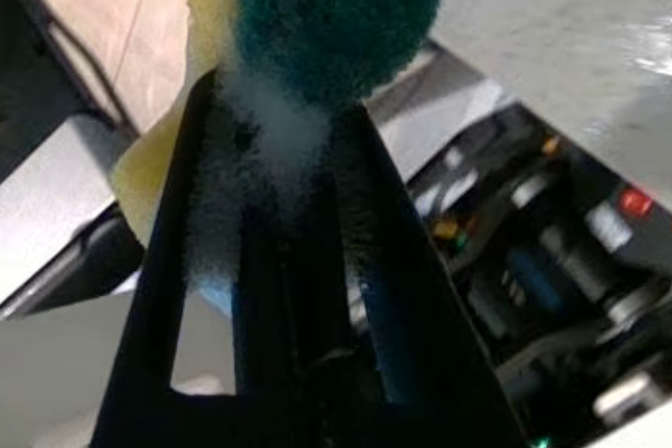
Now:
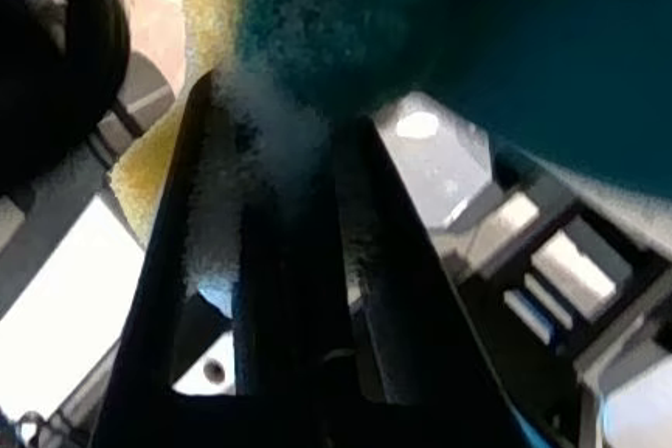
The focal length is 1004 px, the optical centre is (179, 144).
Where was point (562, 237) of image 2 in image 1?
hidden
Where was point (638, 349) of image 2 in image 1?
hidden
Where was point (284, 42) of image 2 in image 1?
moved
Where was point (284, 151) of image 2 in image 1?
moved
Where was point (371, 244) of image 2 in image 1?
on the gripper
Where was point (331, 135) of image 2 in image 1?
on the gripper
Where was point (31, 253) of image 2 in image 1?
out of view
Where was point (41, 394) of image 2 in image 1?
out of view
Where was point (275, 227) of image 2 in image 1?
on the gripper
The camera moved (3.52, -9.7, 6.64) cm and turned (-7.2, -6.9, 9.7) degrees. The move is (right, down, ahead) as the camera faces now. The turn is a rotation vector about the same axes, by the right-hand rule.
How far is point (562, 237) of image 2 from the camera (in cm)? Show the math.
Same point in image 1: hidden, so can't triangulate
Depth: about 97.7 cm
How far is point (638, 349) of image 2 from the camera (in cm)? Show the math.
Same point in image 1: hidden, so can't triangulate
Depth: about 105.8 cm
